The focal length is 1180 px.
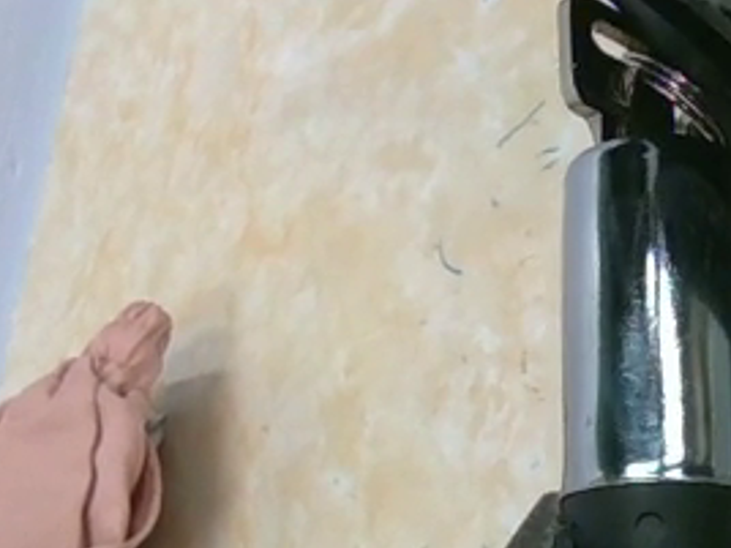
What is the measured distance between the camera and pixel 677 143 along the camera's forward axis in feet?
0.42

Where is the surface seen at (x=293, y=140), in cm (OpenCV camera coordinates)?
(-2.7, -5.6, 53.4)

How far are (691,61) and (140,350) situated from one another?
367 mm

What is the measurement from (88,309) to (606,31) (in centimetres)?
52.1

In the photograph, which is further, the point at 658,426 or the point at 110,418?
the point at 110,418

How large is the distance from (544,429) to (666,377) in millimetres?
251

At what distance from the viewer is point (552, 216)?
0.39m

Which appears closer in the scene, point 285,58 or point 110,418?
point 110,418

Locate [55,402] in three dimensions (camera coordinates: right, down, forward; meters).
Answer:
(-0.108, 0.048, 0.466)

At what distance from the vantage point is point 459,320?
0.41 metres

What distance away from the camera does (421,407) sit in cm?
41.4

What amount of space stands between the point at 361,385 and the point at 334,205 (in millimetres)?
85

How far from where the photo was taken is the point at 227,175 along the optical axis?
568 mm

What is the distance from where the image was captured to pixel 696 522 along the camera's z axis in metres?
0.11

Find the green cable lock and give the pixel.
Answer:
(658,312)

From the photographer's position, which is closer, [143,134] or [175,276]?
[175,276]

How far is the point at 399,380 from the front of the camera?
427mm

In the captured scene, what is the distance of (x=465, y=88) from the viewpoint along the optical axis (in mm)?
453
